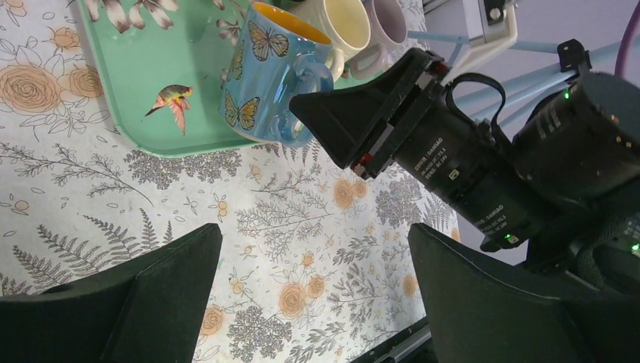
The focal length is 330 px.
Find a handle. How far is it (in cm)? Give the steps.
Position in the image: (361, 73)
Opposite edges: (351, 73), (387, 50)
Apparent size = sqrt((387 - 351)^2 + (73 - 50)^2) = 43 px
True size: about 6.4 cm
Depth = focal length * true size / apparent size = 330 * 6.4 / 43 = 49.1 cm
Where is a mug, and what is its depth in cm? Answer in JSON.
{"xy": [278, 69], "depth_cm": 28.6}
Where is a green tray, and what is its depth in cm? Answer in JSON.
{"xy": [149, 58], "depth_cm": 31.9}
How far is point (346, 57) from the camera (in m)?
0.423
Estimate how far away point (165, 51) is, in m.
0.331
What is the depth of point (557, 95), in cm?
17.9
